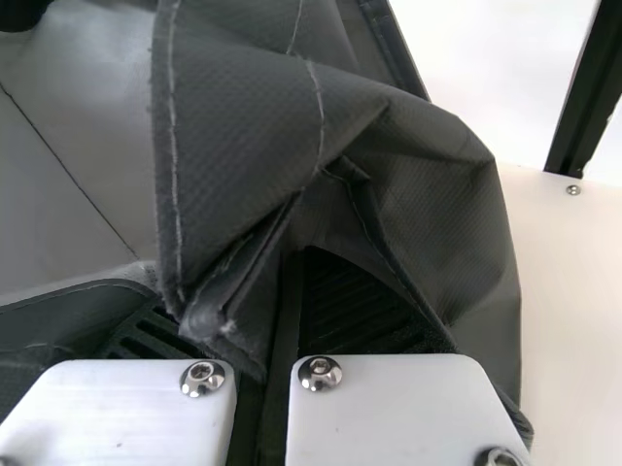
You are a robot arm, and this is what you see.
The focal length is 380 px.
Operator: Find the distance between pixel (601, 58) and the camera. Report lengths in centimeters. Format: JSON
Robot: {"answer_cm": 33.1}
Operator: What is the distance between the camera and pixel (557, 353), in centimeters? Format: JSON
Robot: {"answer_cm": 35.0}
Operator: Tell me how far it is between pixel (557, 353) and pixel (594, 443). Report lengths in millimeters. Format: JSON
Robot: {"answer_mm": 72}
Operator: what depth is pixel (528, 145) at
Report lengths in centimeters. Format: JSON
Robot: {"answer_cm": 44.1}
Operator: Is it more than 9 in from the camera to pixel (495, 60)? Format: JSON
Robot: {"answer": true}
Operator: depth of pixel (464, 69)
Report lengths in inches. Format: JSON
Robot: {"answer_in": 16.1}
